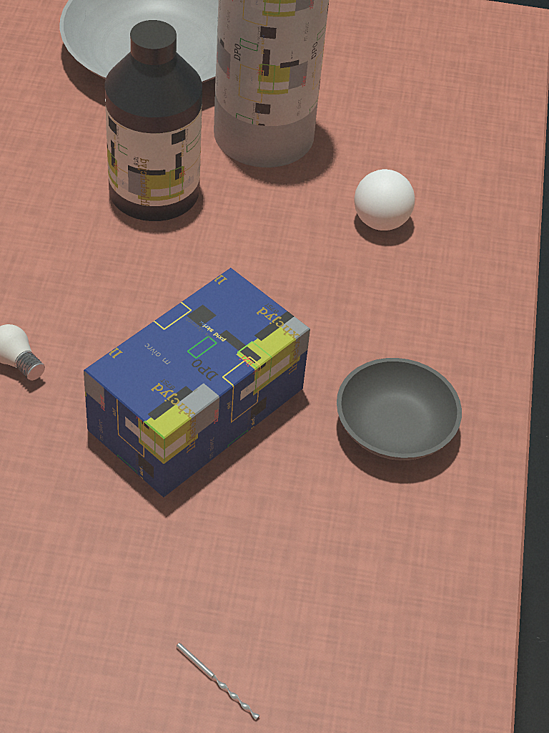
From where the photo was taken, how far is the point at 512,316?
973 mm

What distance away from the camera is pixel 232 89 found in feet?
3.304

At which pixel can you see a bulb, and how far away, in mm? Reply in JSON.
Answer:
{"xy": [18, 352], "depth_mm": 900}

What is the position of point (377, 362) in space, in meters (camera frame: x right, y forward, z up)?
(0.066, 0.912, 0.003)

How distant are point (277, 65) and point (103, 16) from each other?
223 millimetres

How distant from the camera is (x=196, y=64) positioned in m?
1.114

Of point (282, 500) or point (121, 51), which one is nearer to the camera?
point (282, 500)

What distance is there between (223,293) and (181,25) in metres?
0.346

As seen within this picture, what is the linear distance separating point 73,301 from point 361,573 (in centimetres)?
27.6

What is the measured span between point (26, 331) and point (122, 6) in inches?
13.41

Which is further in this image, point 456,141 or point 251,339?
point 456,141

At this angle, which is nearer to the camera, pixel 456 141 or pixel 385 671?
pixel 385 671

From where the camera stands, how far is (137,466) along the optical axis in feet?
2.831

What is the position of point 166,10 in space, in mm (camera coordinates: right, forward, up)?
(-88, 1152, 288)

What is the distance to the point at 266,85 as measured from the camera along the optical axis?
0.992m

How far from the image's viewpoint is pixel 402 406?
0.912 meters

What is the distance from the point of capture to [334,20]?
1.167 meters

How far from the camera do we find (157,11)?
1.151 meters

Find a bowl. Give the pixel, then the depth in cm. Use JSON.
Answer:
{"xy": [399, 408], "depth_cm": 91.1}
